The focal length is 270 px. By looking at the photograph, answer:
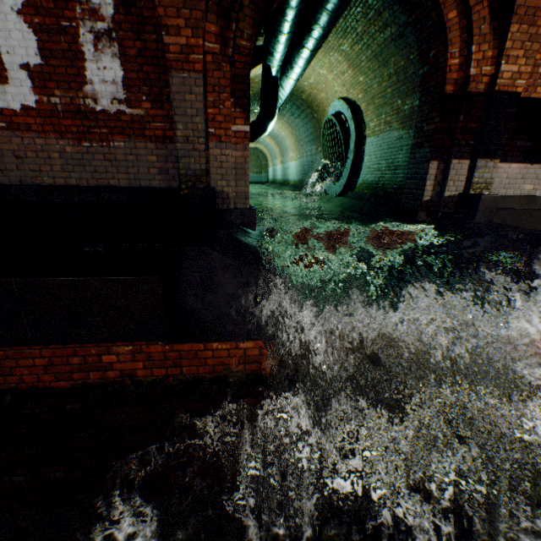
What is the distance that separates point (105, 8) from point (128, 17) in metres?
0.30

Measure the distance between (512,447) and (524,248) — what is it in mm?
2988

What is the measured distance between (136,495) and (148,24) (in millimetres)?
6268

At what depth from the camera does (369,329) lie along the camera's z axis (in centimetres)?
328

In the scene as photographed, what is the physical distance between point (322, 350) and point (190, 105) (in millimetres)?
3851

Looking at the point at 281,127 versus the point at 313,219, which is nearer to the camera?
the point at 313,219

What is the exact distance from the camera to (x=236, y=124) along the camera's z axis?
14.0 feet

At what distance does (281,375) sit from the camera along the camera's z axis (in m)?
3.11

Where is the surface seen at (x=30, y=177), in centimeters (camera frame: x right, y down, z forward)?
(-368, -143, 414)

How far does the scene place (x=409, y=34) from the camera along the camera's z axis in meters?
5.63

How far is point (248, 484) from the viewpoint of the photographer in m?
3.63

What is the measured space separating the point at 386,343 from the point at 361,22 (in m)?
7.37

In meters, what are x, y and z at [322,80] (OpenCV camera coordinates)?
(1.88, -6.87, 9.79)

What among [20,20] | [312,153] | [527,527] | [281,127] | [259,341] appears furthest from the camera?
[281,127]

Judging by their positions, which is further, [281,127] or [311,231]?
[281,127]

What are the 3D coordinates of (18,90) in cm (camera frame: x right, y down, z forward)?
(-353, -252, 378)

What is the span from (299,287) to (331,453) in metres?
2.82

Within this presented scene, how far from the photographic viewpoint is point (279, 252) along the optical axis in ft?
11.9

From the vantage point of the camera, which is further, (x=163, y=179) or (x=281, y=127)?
(x=281, y=127)

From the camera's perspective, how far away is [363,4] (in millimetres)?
5844

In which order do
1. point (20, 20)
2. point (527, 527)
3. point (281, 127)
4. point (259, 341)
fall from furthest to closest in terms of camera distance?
point (281, 127) > point (527, 527) > point (20, 20) > point (259, 341)

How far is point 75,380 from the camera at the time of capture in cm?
283

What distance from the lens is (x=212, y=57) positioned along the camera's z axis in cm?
383
